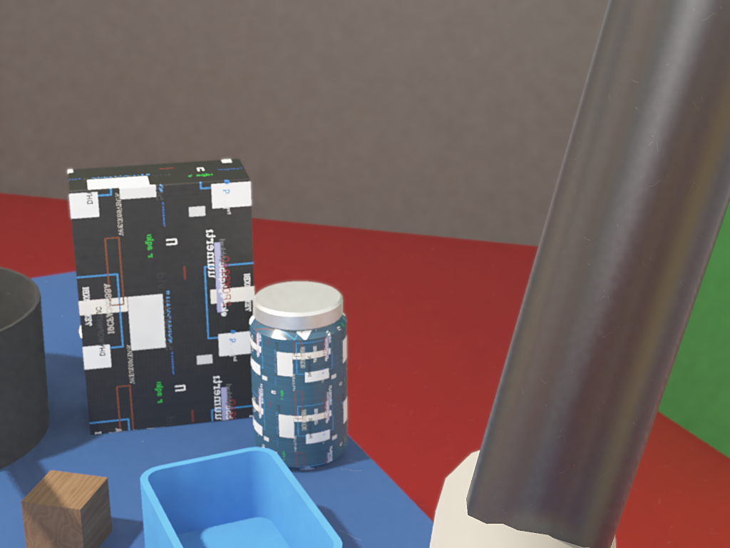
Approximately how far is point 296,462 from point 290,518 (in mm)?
112

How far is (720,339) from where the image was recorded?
2.188 m

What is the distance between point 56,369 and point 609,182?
32.76 inches

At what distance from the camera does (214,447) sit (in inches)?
40.28

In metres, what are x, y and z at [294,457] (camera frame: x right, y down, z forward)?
(-0.055, 0.144, 0.978)

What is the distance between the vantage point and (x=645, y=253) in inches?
16.90

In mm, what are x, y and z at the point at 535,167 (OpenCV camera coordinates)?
(435, -273, 3202)

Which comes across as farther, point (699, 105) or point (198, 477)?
point (198, 477)

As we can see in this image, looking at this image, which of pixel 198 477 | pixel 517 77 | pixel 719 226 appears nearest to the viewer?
pixel 719 226

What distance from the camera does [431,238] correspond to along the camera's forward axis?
3.329m

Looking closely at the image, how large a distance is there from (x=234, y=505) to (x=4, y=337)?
225 mm

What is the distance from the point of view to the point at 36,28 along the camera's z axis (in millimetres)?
3495

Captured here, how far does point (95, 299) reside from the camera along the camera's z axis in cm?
100.2

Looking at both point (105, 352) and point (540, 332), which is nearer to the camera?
point (540, 332)

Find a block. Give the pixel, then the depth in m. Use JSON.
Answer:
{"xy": [67, 511], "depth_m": 0.854}

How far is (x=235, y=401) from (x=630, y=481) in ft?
2.030

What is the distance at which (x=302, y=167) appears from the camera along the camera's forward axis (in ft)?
11.142

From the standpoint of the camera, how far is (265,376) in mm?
963
